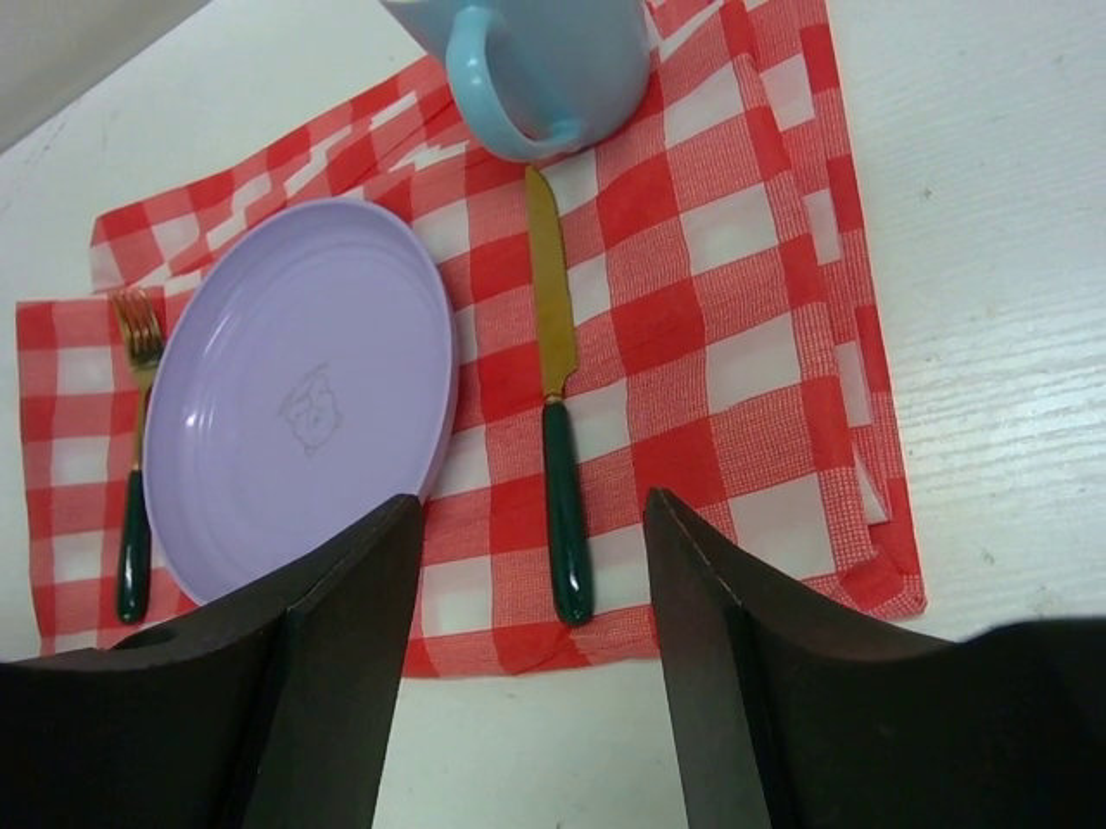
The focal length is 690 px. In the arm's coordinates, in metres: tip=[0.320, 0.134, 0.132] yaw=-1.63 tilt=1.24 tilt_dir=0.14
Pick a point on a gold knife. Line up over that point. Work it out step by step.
Gold knife: pixel (571, 560)
Where the gripper would land: (675, 551)
Offset right in the picture ≈ -0.036 m
Offset up in the picture ≈ -0.001 m
Picture right, in the arm's axes = (cos(yaw), sin(yaw)) = (cos(-1.63), sin(-1.63)) = (-0.059, -0.998)
Picture up, in the arm's axes = (-sin(yaw), cos(yaw)) = (0.998, -0.059)
Move = offset right × picture right + offset up × picture up = -0.036 × (-0.059, -0.998) + (-0.001) × (0.998, -0.059) = (0.001, 0.036) m
Goal = tip + move = (0.320, 0.134) + (0.001, 0.036) = (0.321, 0.170) m
Distance to move = √(0.001² + 0.036²) = 0.036 m
Lined up before the move (within 0.02 m)? 0.036 ≥ 0.02, so no
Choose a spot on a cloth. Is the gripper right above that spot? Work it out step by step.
Cloth: pixel (731, 384)
Where the gripper would land: (675, 551)
Offset right in the picture ≈ 0.026 m
Offset up in the picture ≈ 0.050 m
Picture right, in the arm's axes = (cos(yaw), sin(yaw)) = (cos(-1.63), sin(-1.63)) = (-0.059, -0.998)
Picture up, in the arm's axes = (-sin(yaw), cos(yaw)) = (0.998, -0.059)
Move = offset right × picture right + offset up × picture up = 0.026 × (-0.059, -0.998) + 0.050 × (0.998, -0.059) = (0.048, -0.029) m
Goal = tip + move = (0.320, 0.134) + (0.048, -0.029) = (0.368, 0.105) m
Distance to move = √(0.048² + (-0.029)²) = 0.056 m
Lined up (within 0.02 m)? 0.056 ≥ 0.02, so no
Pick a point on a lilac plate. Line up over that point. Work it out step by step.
Lilac plate: pixel (305, 389)
Where the gripper would land: (675, 551)
Offset right in the picture ≈ -0.185 m
Offset up in the picture ≈ 0.090 m
Picture right, in the arm's axes = (cos(yaw), sin(yaw)) = (cos(-1.63), sin(-1.63)) = (-0.059, -0.998)
Picture up, in the arm's axes = (-sin(yaw), cos(yaw)) = (0.998, -0.059)
Move = offset right × picture right + offset up × picture up = -0.185 × (-0.059, -0.998) + 0.090 × (0.998, -0.059) = (0.101, 0.179) m
Goal = tip + move = (0.320, 0.134) + (0.101, 0.179) = (0.421, 0.313) m
Distance to move = √(0.101² + 0.179²) = 0.206 m
Lined up before the move (within 0.02 m)? 0.206 ≥ 0.02, so no
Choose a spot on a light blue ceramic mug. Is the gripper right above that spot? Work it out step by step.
Light blue ceramic mug: pixel (546, 73)
Where the gripper would land: (675, 551)
Offset right in the picture ≈ -0.016 m
Offset up in the picture ≈ 0.159 m
Picture right, in the arm's axes = (cos(yaw), sin(yaw)) = (cos(-1.63), sin(-1.63)) = (-0.059, -0.998)
Picture up, in the arm's axes = (-sin(yaw), cos(yaw)) = (0.998, -0.059)
Move = offset right × picture right + offset up × picture up = -0.016 × (-0.059, -0.998) + 0.159 × (0.998, -0.059) = (0.160, 0.007) m
Goal = tip + move = (0.320, 0.134) + (0.160, 0.007) = (0.480, 0.141) m
Distance to move = √(0.160² + 0.007²) = 0.160 m
Lined up (within 0.02 m)? 0.160 ≥ 0.02, so no
